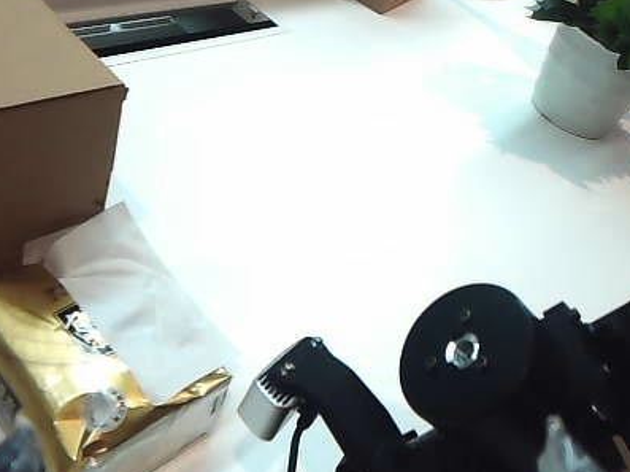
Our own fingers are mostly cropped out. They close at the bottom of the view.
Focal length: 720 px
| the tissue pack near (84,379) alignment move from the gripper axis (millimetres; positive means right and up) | -140, -208 |
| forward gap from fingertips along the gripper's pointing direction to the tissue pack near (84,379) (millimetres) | 218 |
